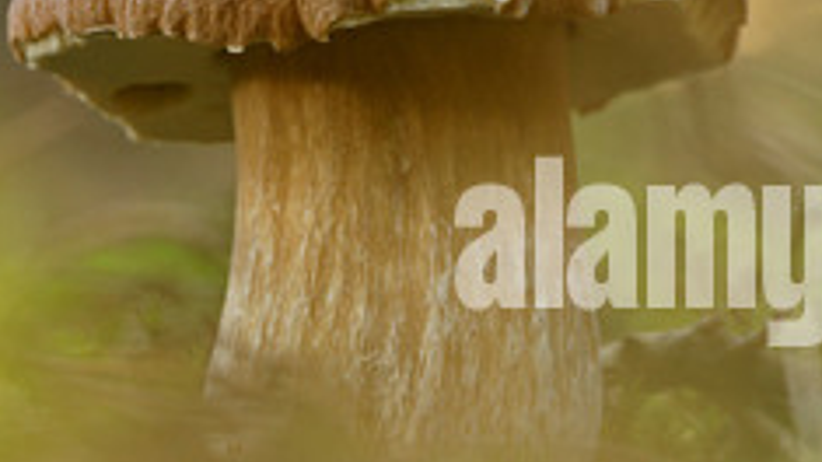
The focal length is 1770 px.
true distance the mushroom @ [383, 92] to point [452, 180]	0.7 inches.
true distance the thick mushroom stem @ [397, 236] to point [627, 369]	2.5 inches.
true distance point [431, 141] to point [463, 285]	1.0 inches.
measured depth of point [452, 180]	11.7 inches.
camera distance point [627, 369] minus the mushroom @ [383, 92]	1.8 inches.
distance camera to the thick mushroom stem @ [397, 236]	11.7 inches.
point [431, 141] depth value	11.7 inches.
